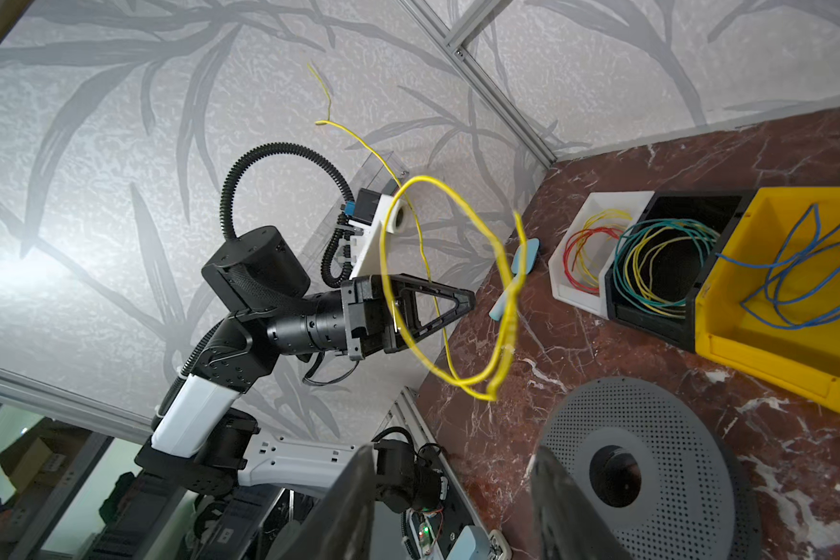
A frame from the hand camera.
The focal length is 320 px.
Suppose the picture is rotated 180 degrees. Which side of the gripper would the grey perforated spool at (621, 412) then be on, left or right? left
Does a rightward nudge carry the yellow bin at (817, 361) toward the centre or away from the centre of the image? away from the centre
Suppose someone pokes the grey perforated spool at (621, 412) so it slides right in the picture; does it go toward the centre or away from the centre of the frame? away from the centre
